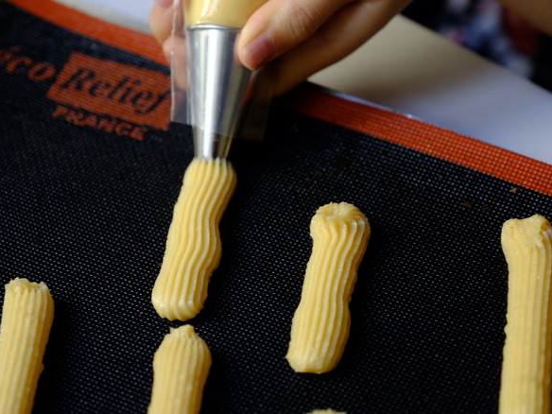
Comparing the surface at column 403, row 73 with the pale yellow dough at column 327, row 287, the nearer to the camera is the pale yellow dough at column 327, row 287.
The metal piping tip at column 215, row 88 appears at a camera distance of forty-three centimetres.
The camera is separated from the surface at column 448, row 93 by forty-six centimetres.
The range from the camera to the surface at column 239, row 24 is forty-two centimetres.
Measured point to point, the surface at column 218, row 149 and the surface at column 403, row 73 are nine centimetres apart.
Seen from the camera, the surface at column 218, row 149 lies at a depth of forty-four centimetres.
